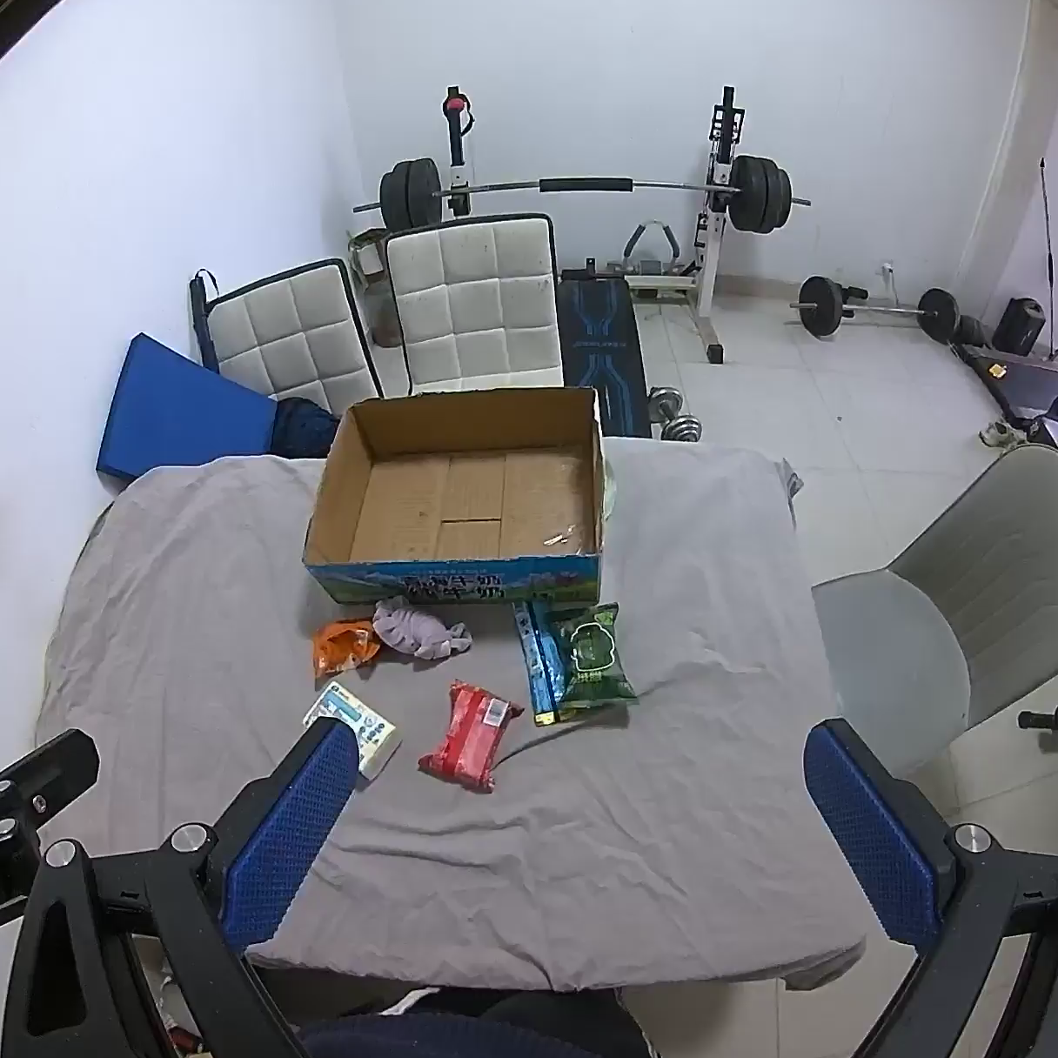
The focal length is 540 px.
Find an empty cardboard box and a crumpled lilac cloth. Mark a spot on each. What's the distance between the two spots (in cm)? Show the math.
Empty cardboard box: at (462, 508), depth ≈ 69.7 cm
Crumpled lilac cloth: at (417, 631), depth ≈ 57.3 cm
Difference in the image plane ≈ 15.1 cm
Depth difference = 69.7 - 57.3 = 12.4 cm
Straight-line distance = √(difference in the image plane² + depth difference²) = √(15.1² + 12.4²) = 19.5 cm
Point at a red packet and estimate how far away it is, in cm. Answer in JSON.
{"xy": [469, 734], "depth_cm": 52.3}
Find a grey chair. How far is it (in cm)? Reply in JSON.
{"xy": [985, 605], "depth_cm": 81.9}
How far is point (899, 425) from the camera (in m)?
1.85
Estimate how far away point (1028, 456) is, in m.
0.69
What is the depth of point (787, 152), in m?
1.67
